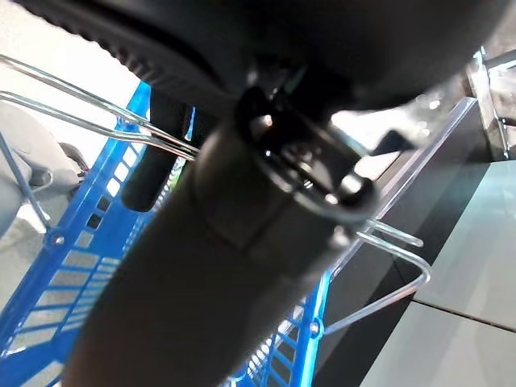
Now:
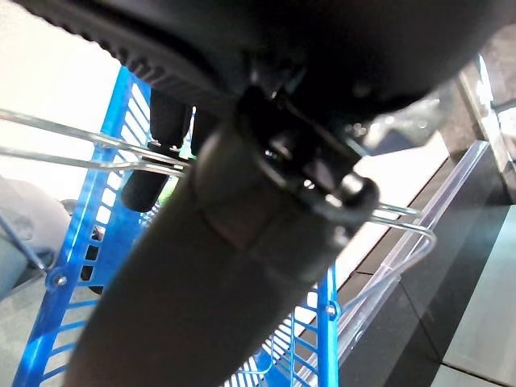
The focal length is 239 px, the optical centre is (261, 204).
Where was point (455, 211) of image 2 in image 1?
[434, 167]
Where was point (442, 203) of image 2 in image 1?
[423, 157]
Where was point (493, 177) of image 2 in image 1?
[477, 135]
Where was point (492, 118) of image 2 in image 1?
[482, 73]
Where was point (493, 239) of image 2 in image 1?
[469, 194]
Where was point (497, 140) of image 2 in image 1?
[485, 97]
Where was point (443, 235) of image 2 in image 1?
[421, 188]
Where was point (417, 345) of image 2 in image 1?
[390, 283]
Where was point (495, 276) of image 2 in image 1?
[468, 227]
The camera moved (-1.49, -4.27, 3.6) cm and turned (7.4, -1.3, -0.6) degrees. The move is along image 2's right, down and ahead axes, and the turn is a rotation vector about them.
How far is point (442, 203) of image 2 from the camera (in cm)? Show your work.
Match in image 1: (423, 157)
Lens distortion: small
Without the rotation = (423, 157) rotated by (-7.4, 1.3, 0.6) degrees = (429, 190)
Parallax in x = 429 − 442 = -13 px
Pixels from centre = 429 − 261 = 168 px
Depth = (focal length × move right − pixels from centre × move ahead) ÷ parallax = (239 × (-1.49) − 168 × 3.6) ÷ (-13) = (-356.11 − 604.8) ÷ (-13) = -960.91 ÷ (-13) = 73.9 cm
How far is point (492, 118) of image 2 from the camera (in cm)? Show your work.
Match in image 1: (482, 73)
Lens distortion: small
Without the rotation = (482, 73) rotated by (-7.4, 1.3, 0.6) degrees = (480, 111)
Parallax in x = 480 − 492 = -12 px
Pixels from centre = 480 − 261 = 219 px
Depth = (focal length × move right − pixels from centre × move ahead) ÷ parallax = (239 × (-1.49) − 219 × 3.6) ÷ (-12) = (-356.11 − 788.4) ÷ (-12) = -1144.51 ÷ (-12) = 95.4 cm
